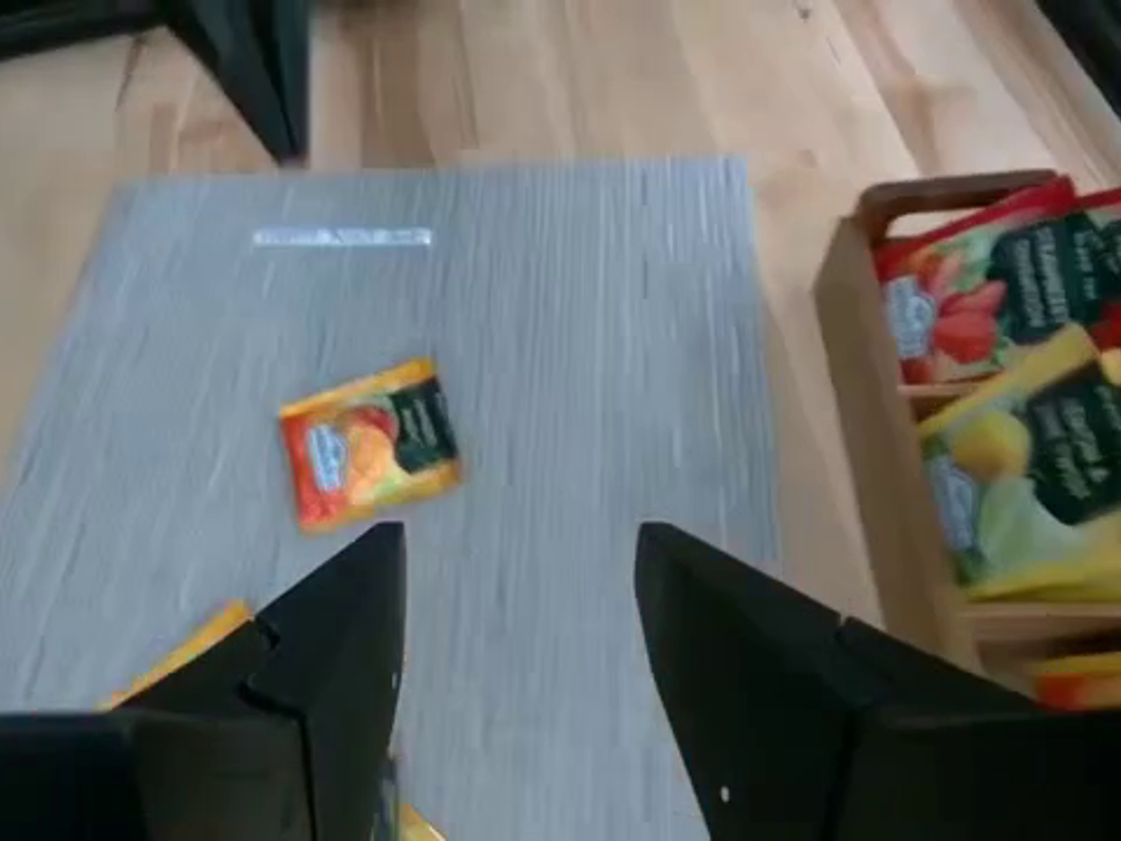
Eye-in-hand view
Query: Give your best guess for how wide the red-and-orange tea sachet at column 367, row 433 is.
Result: about 0.074 meters
